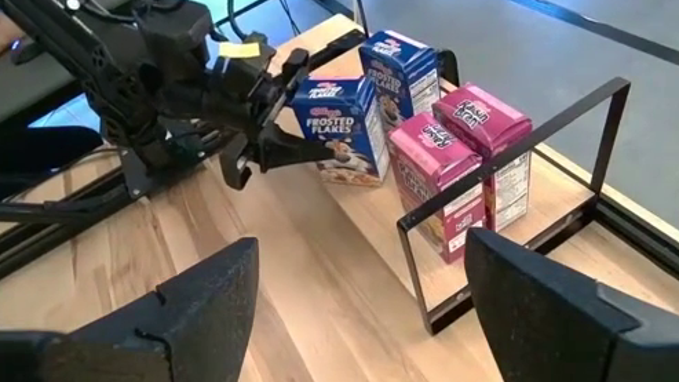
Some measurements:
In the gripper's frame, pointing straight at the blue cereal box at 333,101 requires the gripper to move down.
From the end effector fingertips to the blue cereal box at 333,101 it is 326 mm.
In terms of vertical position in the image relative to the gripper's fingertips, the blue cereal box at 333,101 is further up.
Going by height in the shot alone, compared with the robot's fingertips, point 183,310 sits lower.
